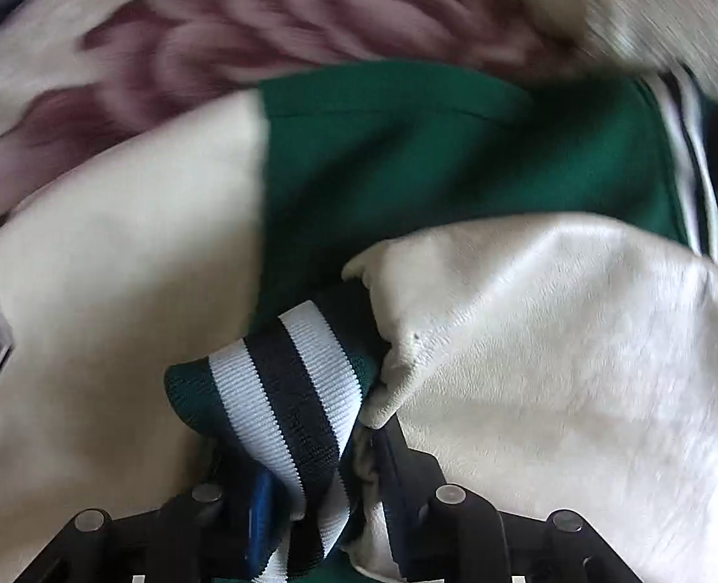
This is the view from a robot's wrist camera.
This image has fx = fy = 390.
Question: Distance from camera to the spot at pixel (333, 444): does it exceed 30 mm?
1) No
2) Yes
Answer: 2

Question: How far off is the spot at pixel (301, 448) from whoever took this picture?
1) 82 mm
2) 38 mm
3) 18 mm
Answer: 1

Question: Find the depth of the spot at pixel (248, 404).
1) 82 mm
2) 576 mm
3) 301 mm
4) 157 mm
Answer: 1

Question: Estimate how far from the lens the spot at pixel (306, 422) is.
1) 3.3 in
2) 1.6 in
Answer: 1

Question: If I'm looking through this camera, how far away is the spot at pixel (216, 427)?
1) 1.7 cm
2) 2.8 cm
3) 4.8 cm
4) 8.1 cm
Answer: 4

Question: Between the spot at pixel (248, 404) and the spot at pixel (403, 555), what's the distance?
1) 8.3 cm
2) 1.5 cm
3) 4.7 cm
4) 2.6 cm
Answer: 3

